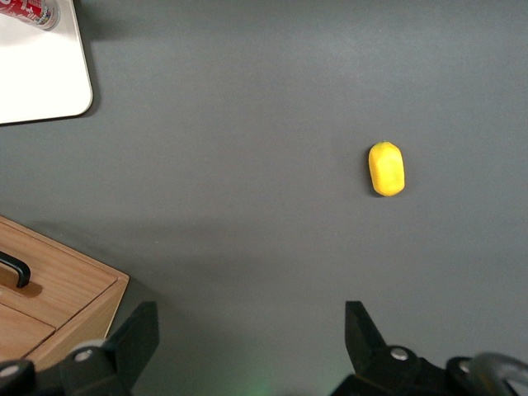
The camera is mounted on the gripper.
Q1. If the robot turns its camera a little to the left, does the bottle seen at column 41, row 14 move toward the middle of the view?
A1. Yes

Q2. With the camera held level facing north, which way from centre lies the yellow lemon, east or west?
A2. East

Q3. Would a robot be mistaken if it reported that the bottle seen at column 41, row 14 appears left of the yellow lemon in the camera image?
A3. No

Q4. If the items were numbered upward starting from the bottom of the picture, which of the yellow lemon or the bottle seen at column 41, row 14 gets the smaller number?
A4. The yellow lemon

